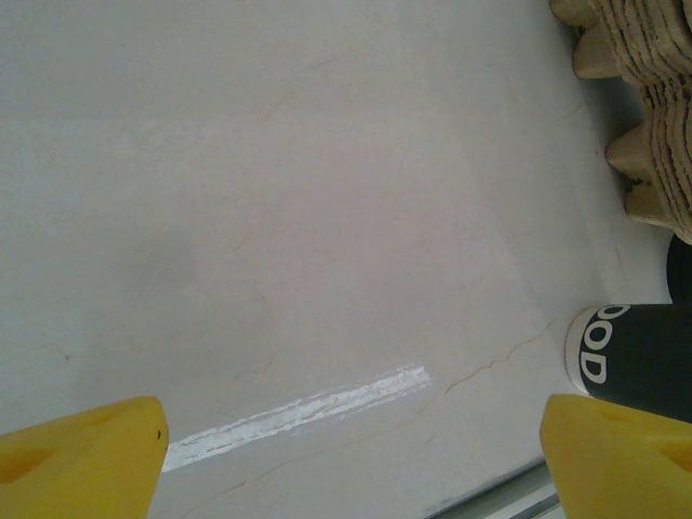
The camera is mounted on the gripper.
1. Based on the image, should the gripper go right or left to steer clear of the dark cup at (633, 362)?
Left.
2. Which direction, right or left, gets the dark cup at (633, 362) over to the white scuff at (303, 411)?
Left.
